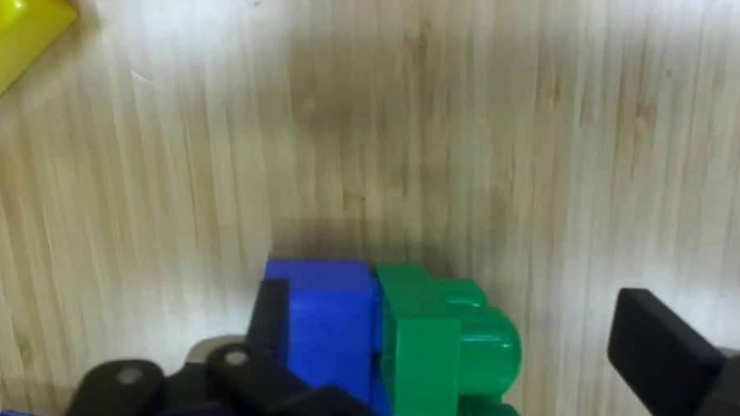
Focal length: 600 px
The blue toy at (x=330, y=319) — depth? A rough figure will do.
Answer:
0.18 m
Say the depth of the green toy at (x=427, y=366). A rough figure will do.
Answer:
0.17 m
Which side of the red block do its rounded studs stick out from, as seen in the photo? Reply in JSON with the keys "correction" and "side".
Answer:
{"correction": "the block with the rounded studs is green, not red", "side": "right"}
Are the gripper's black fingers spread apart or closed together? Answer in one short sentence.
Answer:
The gripper's fingers are spread apart.
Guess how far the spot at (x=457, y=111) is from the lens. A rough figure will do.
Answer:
0.21 m
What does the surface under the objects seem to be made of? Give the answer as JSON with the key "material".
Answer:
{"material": "wood"}
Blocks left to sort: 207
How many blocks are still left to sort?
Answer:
207 blocks
